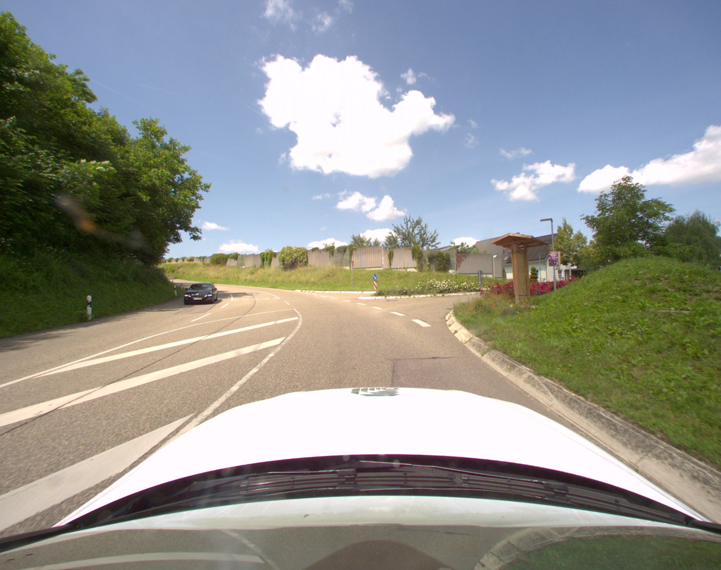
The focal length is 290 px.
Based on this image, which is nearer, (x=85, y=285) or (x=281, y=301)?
(x=85, y=285)

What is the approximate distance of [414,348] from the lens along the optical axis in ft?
20.1

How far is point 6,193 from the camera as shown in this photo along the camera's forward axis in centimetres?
1169

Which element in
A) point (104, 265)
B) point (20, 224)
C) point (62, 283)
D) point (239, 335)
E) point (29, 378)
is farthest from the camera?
point (104, 265)

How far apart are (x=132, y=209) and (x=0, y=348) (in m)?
14.1

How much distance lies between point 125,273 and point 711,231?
297 ft

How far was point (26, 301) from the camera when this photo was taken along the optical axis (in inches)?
461

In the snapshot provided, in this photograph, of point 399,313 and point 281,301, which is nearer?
point 399,313

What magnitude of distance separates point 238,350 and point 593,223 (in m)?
22.9

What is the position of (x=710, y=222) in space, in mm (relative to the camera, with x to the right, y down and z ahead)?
(69928, -12372, 55344)

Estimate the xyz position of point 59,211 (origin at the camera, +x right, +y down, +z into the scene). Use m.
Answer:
(-14.13, -3.42, 14.18)

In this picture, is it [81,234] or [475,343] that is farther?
[81,234]

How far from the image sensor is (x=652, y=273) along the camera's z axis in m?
6.48

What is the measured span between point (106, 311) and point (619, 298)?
67.1ft

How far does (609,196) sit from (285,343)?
2388cm

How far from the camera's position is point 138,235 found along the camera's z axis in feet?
79.1

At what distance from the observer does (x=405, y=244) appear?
4309 centimetres

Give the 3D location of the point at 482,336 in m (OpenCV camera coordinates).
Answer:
(2.56, 1.07, 6.06)

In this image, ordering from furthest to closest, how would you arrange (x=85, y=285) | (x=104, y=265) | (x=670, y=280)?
(x=104, y=265) > (x=85, y=285) > (x=670, y=280)

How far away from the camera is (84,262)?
17353 mm

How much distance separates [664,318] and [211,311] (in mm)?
17474

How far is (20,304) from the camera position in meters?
11.4

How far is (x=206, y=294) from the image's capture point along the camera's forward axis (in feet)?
68.6
